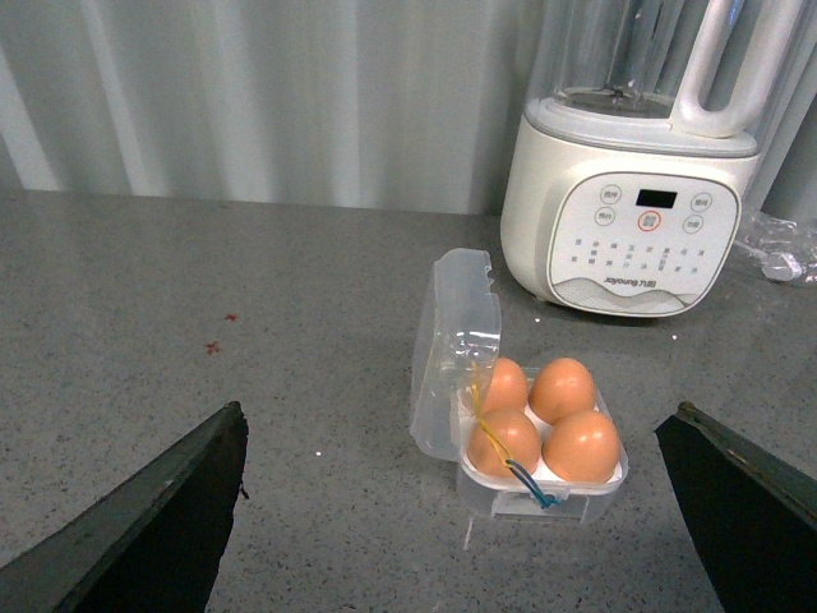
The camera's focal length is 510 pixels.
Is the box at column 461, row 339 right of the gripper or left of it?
right
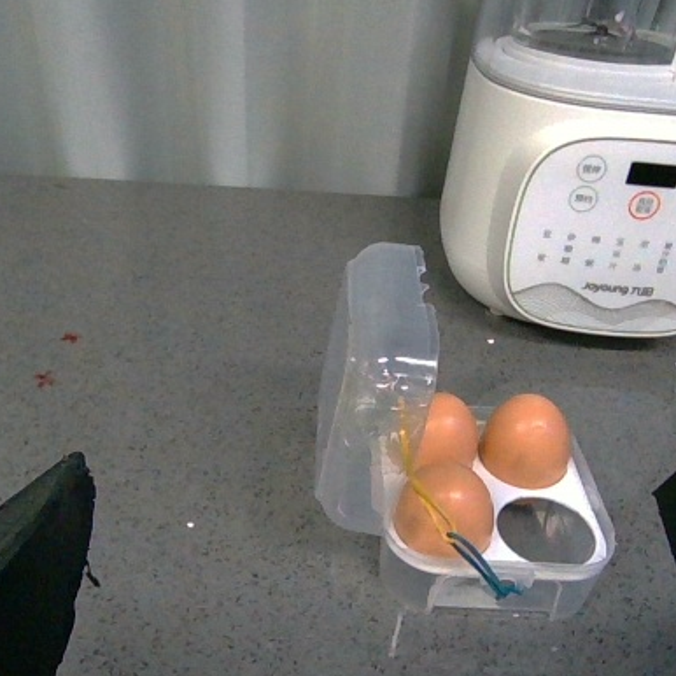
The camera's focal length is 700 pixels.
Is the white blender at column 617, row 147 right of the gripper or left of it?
right
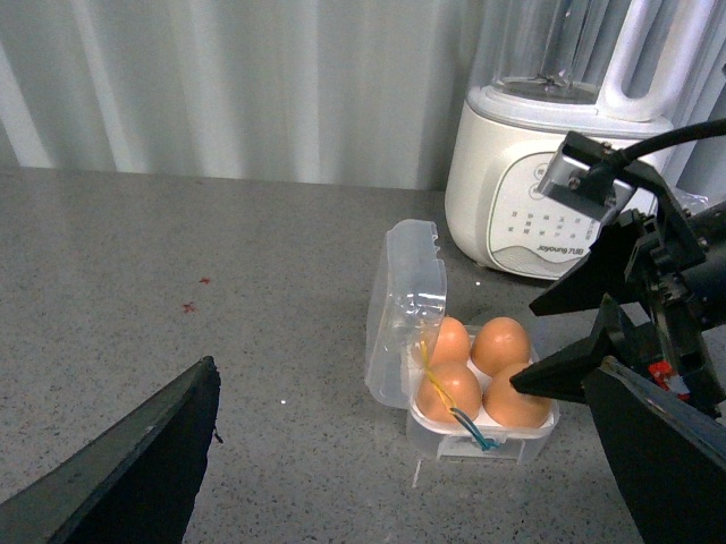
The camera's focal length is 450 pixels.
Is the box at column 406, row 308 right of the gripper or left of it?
right
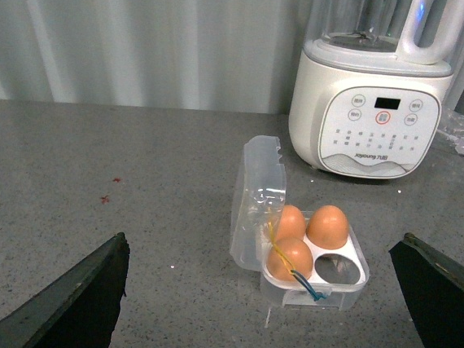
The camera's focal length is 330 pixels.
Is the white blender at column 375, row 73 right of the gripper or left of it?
right
